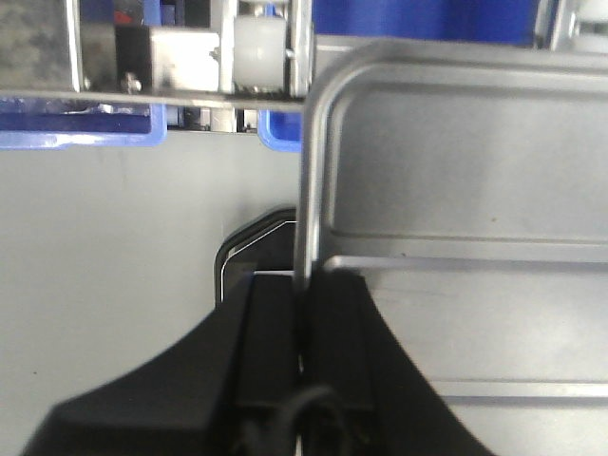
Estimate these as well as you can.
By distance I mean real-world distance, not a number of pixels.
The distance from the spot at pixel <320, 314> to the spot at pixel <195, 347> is 2.8 cm.
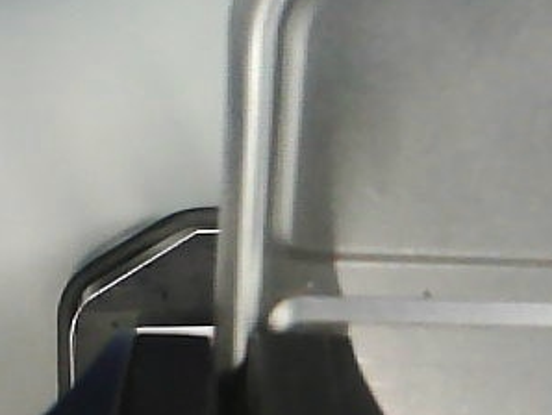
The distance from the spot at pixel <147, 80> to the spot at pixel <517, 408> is 82.1 cm.
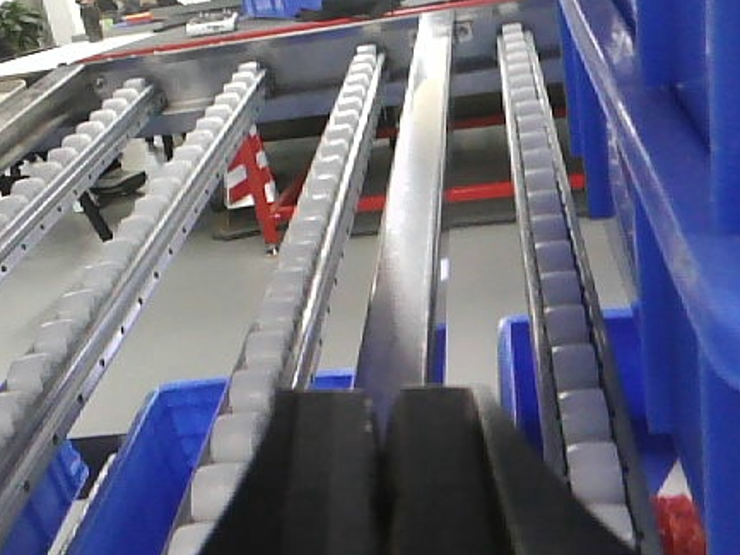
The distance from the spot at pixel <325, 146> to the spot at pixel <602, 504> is 54.6 cm.
